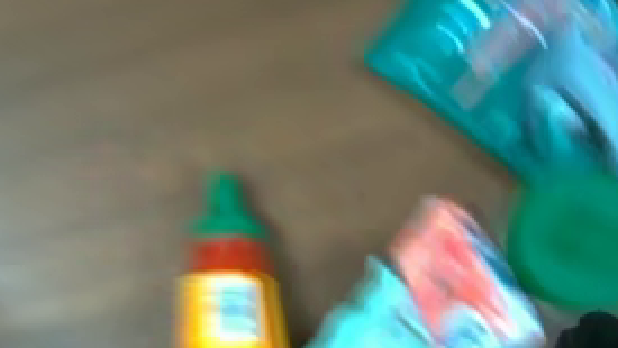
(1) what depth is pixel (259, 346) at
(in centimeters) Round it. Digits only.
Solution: 37
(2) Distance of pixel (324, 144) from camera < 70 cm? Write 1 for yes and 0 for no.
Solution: 1
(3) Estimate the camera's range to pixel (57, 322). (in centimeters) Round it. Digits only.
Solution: 42
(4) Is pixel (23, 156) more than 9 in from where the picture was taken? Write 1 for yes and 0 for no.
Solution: 1
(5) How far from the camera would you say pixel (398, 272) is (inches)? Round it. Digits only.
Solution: 16
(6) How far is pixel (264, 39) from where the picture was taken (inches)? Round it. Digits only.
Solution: 18
